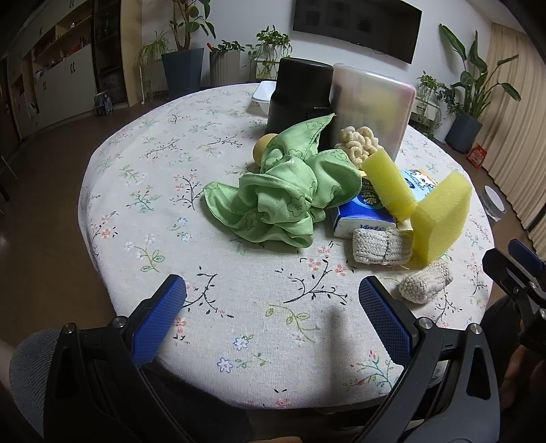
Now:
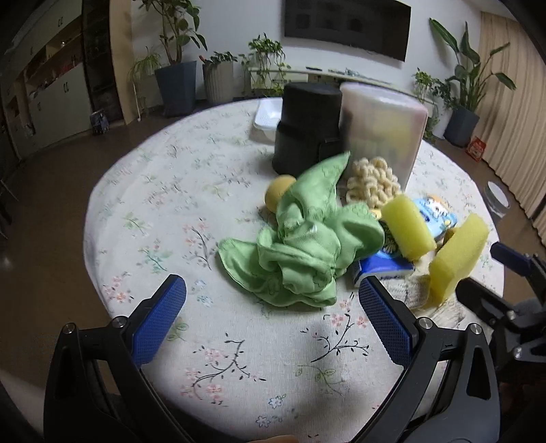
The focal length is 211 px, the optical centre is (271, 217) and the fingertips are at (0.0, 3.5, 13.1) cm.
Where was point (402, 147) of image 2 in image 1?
[389, 120]
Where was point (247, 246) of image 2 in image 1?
[231, 190]
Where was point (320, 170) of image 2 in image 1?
[304, 124]
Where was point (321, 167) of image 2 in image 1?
[305, 122]
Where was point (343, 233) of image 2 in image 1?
[321, 173]
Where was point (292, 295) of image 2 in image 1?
[268, 229]
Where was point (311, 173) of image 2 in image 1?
[295, 126]
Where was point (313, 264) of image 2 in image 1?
[287, 187]
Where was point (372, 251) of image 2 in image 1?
[351, 195]
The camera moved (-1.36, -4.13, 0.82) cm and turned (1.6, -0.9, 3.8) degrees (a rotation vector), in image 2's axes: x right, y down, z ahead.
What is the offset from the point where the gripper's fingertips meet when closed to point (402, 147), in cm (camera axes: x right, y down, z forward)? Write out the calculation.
Same point in image 1: (389, 120)
Lens distortion: too large to triangulate
Estimated depth ≈ 20.5 cm
Right of the camera ≈ 15.6 cm
Down from the camera ≈ -8.3 cm
From the fingertips = (right, down, depth) - fingertips = (15.6, -8.3, 20.5) - (0.0, 3.5, 13.1) = (15.6, -11.8, 7.4) cm
Would the fingertips close on that exact spot? no
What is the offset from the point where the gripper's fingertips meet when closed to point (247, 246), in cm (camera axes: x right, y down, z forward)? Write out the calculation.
Same point in image 1: (231, 190)
Lens distortion: small
With the camera's turn undone = (231, 190) rotated by (-1.6, 0.9, -3.8) degrees = (233, 199)
Shift in y = 199 - 246 = -47 px
Pixels from centre = 199 - 217 = -18 px
Depth = (focal length · move down - pixels from centre · move ahead) / shift = (211 · (-4.13) - (-18) · 0.82) / (-47) = (-871.43 - (-14.76)) / (-47) = -856.67 / (-47) = 18.2 cm
Right of the camera = (x - centre x) · depth / focal length = (247 - 271) · 18.2 / 211 = -2.1 cm
Down from the camera = (y - centre y) · depth / focal length = (246 - 217) · 18.2 / 211 = 2.5 cm
From the fingertips = (right, down, depth) - fingertips = (-2.1, 2.5, 18.2) - (0.0, 3.5, 13.1) = (-2.1, -1.0, 5.1) cm
Would the fingertips close on that exact spot? no
